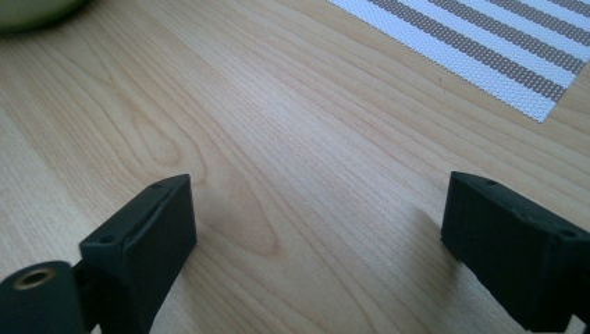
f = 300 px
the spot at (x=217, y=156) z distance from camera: 11 cm
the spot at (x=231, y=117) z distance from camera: 12 cm
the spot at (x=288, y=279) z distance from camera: 9 cm
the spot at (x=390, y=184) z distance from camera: 11 cm
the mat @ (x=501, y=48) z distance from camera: 14 cm
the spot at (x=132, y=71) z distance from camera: 14 cm
